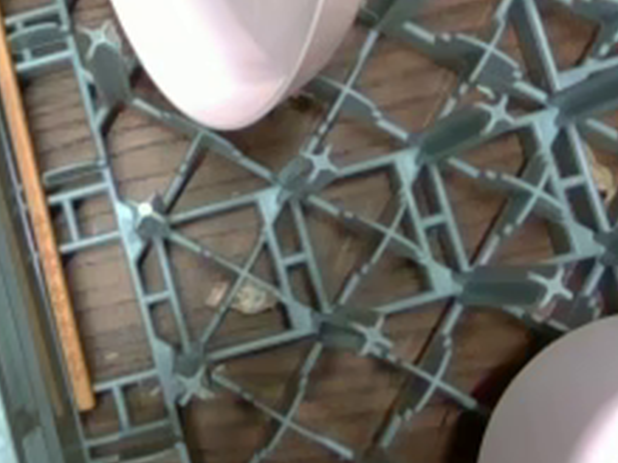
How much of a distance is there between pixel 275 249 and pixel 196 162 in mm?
44

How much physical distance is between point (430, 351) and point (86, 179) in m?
0.141

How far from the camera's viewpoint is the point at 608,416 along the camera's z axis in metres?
0.276

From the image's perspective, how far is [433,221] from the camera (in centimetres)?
34.9

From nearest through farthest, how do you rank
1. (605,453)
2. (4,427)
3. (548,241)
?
(4,427)
(605,453)
(548,241)

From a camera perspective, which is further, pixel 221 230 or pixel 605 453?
pixel 221 230

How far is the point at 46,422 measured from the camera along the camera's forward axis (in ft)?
0.923

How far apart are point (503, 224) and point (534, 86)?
52mm

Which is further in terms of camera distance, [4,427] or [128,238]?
[128,238]

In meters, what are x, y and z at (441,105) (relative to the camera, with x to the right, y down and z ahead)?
(0.048, -0.048, 0.364)

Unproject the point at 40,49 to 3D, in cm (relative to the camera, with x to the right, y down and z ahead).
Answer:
(-10.2, -7.0, 33.6)

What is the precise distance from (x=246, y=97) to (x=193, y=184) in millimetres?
93

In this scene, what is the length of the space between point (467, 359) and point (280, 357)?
0.067m

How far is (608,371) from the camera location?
11.39 inches

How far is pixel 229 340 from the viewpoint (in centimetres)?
34.6

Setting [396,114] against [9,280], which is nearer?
[9,280]

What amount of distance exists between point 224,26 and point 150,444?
15.4 cm

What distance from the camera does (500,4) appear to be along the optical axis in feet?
1.179

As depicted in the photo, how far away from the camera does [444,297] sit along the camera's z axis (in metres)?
0.353

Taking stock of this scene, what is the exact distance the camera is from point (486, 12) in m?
0.365

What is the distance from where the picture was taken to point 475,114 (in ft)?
0.978

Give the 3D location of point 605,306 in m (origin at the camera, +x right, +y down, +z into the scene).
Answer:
(0.103, 0.026, 0.360)

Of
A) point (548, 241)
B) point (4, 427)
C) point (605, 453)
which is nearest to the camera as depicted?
point (4, 427)
